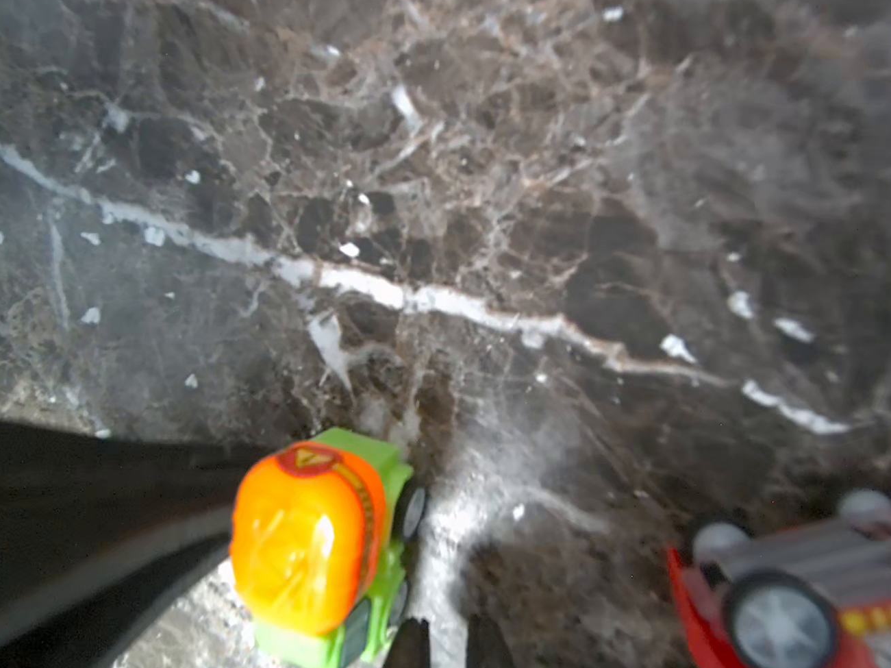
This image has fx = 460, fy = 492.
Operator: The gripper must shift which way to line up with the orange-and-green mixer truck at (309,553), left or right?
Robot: left
